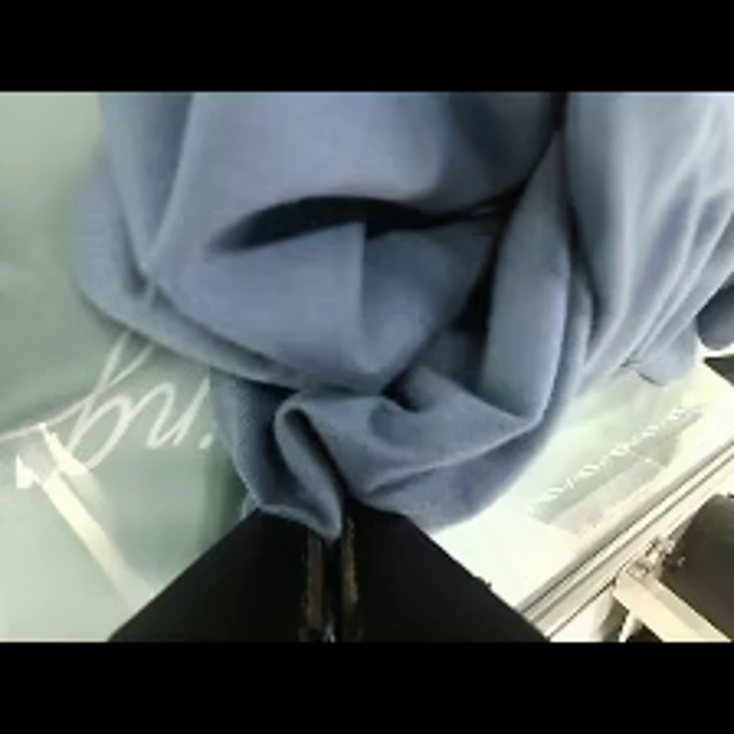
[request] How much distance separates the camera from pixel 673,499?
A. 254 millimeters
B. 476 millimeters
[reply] B
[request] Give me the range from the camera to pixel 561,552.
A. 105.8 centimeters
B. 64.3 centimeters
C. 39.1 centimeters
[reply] C
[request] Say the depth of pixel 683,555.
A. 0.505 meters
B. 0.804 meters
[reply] A
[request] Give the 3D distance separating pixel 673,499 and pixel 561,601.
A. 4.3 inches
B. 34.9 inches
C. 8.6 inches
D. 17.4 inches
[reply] A
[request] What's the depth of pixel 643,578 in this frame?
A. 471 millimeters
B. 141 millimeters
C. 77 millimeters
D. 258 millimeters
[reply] A
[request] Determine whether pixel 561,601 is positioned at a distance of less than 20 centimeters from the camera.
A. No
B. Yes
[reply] A
